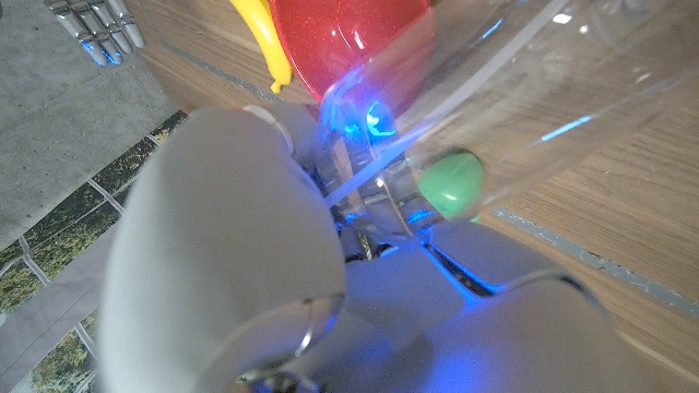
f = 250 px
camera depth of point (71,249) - 607 millimetres
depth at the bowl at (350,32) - 255 millimetres
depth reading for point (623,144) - 186 millimetres
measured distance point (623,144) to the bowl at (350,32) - 249 millimetres
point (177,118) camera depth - 840 millimetres
